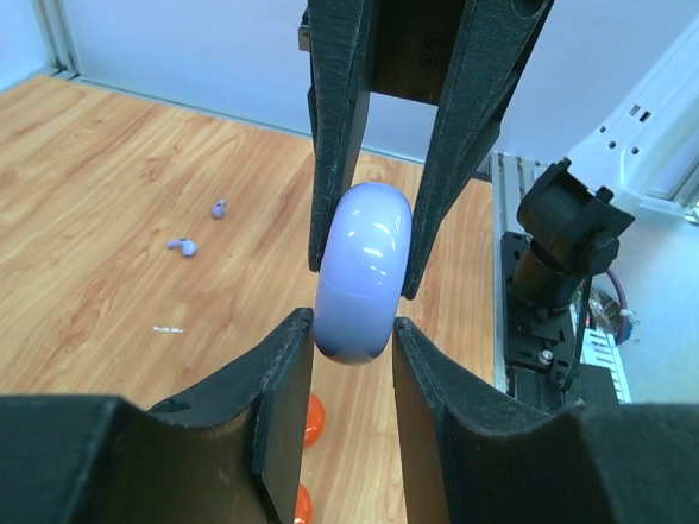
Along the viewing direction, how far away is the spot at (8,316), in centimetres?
39.7

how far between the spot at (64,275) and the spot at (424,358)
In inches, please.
17.4

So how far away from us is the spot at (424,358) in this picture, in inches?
4.0

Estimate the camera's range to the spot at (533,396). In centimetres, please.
41.5

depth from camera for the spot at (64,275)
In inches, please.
17.2

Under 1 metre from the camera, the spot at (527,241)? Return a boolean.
True

